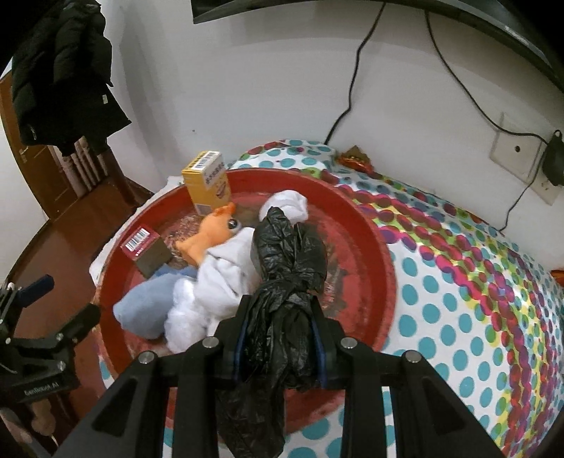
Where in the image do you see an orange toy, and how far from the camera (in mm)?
(208,236), 217 mm

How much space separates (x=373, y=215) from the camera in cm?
28.1

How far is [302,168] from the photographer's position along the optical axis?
12.93 inches

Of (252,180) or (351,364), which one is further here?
(252,180)

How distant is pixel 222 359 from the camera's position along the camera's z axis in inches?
2.72

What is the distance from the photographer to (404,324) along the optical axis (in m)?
0.18

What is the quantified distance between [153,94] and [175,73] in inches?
8.09

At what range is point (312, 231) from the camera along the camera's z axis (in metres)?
0.12

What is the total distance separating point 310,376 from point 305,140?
0.41m

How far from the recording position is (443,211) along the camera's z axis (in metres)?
0.28

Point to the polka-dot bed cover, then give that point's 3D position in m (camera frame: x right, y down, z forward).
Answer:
[458,282], at (0.229, 0.049, 0.200)

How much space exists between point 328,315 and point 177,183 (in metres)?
0.63

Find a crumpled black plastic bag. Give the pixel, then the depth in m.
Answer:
(289,257), 0.109 m

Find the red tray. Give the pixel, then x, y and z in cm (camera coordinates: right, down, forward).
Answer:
(374, 254), at (10.0, 1.1, 21.0)

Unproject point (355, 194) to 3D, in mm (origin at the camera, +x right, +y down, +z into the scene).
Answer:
(119, -76, 313)

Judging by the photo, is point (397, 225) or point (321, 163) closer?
point (397, 225)

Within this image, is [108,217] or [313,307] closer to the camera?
[313,307]

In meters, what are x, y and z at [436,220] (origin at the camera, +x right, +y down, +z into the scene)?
(0.247, -0.036, 0.269)

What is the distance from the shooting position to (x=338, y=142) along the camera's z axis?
36.7 centimetres

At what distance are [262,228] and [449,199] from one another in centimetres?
36.7

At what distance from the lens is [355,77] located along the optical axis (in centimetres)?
25.6
